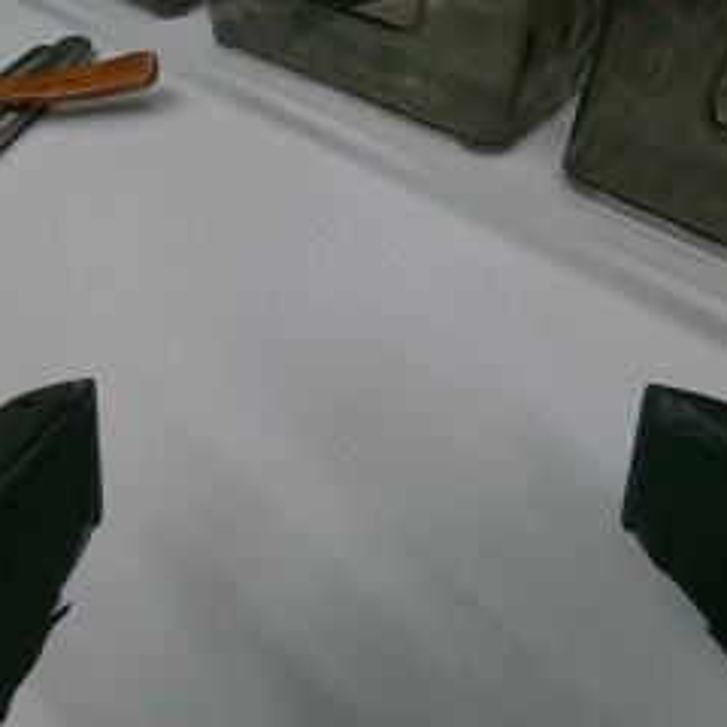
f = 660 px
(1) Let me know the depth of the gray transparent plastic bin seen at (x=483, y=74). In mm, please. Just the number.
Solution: 202
